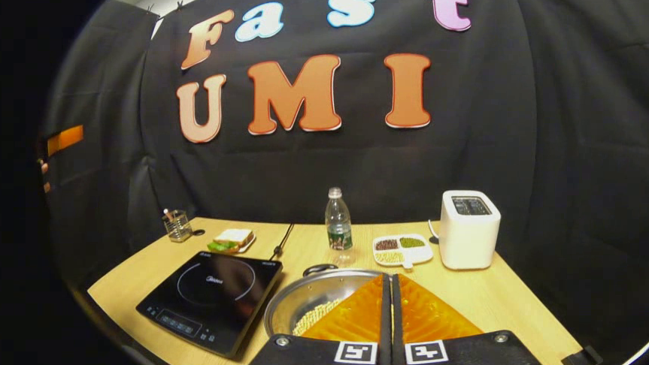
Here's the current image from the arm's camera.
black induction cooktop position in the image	column 213, row 300
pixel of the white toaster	column 469, row 229
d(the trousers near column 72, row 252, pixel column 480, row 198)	not in this picture
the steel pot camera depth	40 centimeters
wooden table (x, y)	column 507, row 304
